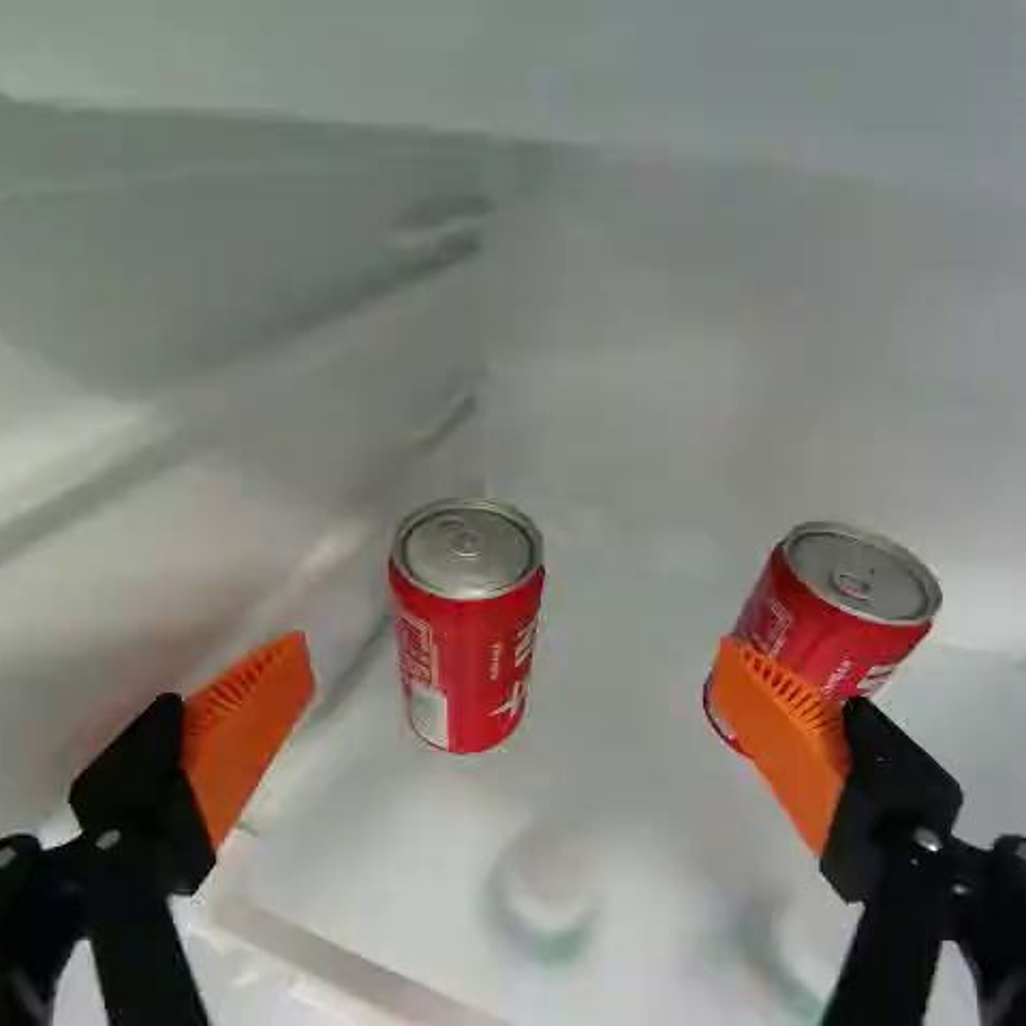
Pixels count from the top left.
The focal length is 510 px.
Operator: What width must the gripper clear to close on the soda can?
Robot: 2.0 in
